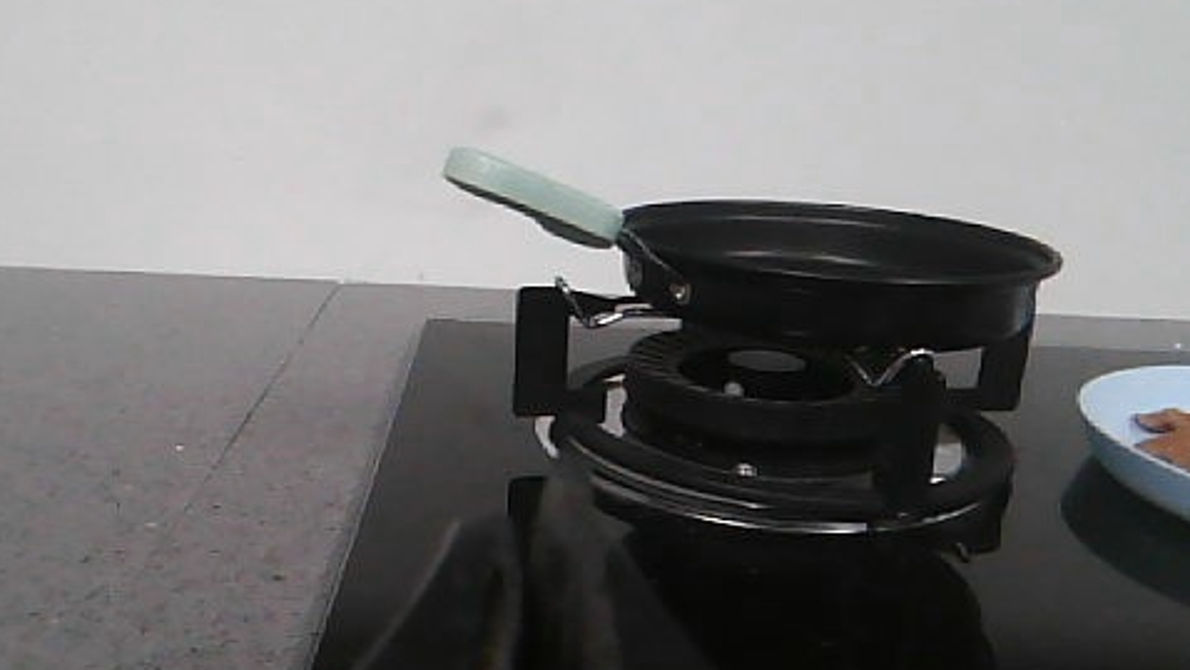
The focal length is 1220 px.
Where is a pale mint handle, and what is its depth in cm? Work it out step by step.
Pixel: (568, 210)
Edge pixels: (445, 161), (618, 233)
Span in the image = √((618 - 445)² + (233 - 161)²) = 187 px
Real span ≈ 6.3 cm
Depth = focal length · real span / span in the image = 1220 · 6.3 / 187 = 41.1 cm
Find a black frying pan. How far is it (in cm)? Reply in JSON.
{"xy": [795, 247], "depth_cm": 53.7}
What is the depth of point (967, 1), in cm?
70.2
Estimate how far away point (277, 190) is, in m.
0.73
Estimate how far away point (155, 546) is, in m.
0.39
